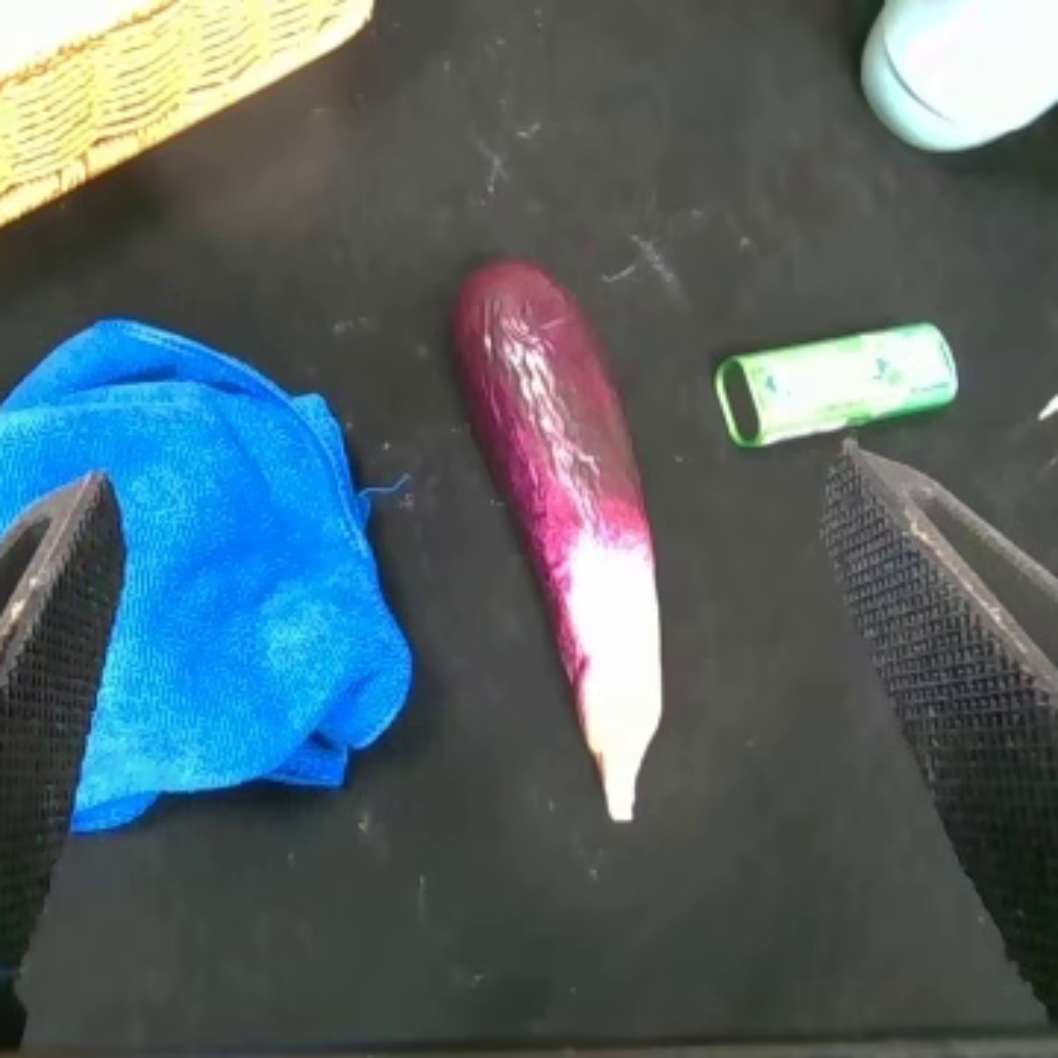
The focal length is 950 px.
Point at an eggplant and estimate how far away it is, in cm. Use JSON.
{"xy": [536, 380], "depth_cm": 28.2}
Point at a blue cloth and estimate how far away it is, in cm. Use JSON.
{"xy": [254, 680], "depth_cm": 23.4}
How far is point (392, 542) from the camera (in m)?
0.297
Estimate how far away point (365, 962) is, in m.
0.264
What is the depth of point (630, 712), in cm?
28.0
